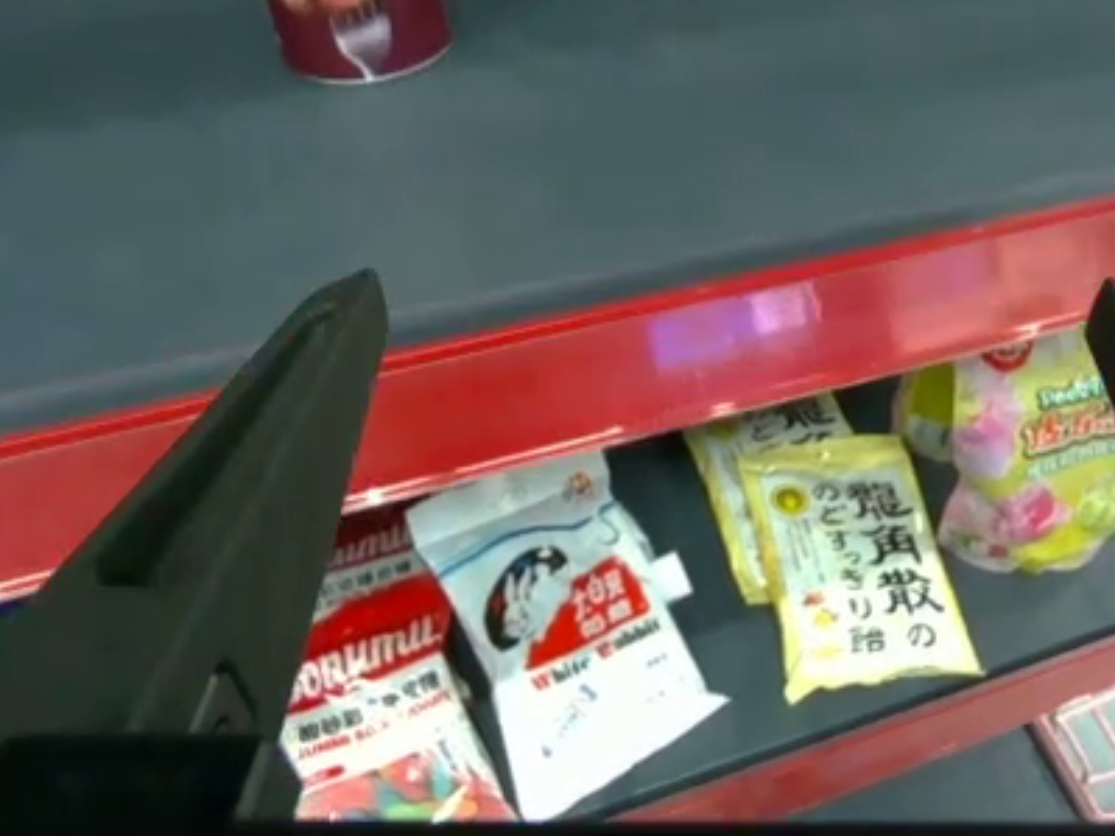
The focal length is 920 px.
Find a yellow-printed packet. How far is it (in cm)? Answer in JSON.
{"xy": [853, 566], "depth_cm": 64.1}
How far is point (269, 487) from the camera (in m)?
0.091
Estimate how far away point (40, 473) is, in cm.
22.2
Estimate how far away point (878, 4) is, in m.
0.387
